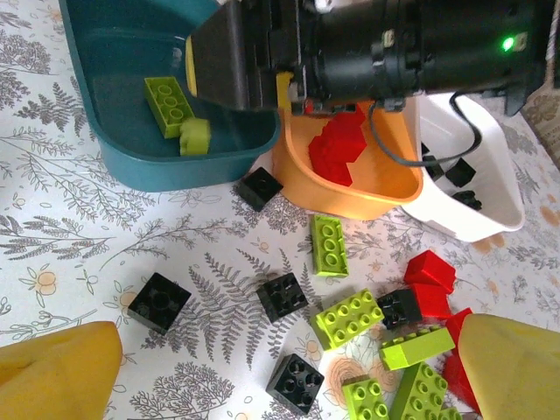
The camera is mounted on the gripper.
If the image were rotated 180 degrees in its own plane, which side of the square black brick at pixel (x=281, y=295) would the lego at pixel (x=160, y=301) be on, right or left? Answer: right
Would a gripper moving from the square black brick at pixel (x=281, y=295) to the lego at pixel (x=160, y=301) need to go leftward in the frame? Answer: yes
If the orange tub at pixel (x=383, y=185) is the target, which direction of camera turn would correct the aim, left or right? Answer: right
